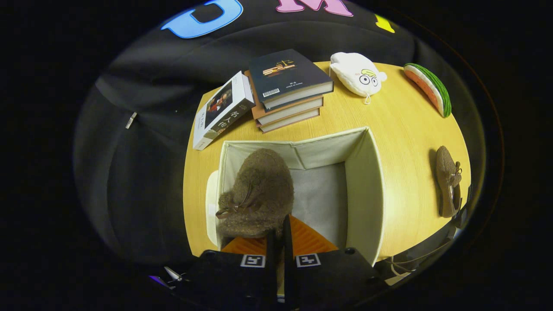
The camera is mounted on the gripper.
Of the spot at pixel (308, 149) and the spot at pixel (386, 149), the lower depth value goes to the spot at pixel (308, 149).
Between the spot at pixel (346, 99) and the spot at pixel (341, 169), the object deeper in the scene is the spot at pixel (346, 99).
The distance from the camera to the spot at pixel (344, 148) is 20.6cm.
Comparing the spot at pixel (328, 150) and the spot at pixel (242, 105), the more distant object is the spot at pixel (242, 105).
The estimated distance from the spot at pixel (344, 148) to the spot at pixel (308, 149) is 6.1cm.
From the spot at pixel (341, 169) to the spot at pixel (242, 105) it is 29.1cm.
